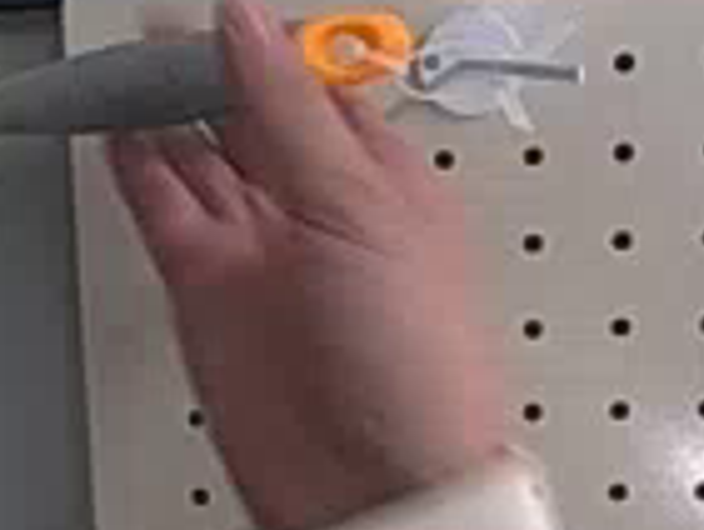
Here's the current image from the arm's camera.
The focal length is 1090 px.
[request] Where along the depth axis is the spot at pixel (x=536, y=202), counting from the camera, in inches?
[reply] Close to 15 in.
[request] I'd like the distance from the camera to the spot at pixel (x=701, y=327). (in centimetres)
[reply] About 38 cm.
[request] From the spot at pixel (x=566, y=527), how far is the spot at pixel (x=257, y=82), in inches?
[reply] Best guess: 8 in.
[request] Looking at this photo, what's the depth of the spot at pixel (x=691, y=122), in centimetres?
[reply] Looks like 37 cm.
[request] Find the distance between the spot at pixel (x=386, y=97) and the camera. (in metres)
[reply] 0.37 m from the camera.
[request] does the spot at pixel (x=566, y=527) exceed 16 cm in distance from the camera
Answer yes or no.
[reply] Yes.
